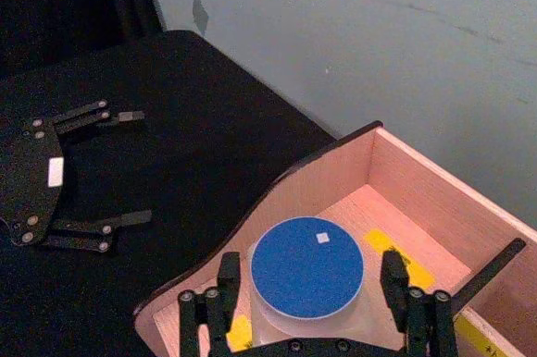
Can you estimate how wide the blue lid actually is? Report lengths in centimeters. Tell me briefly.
The physical width of the blue lid comes out to 5.0 cm.
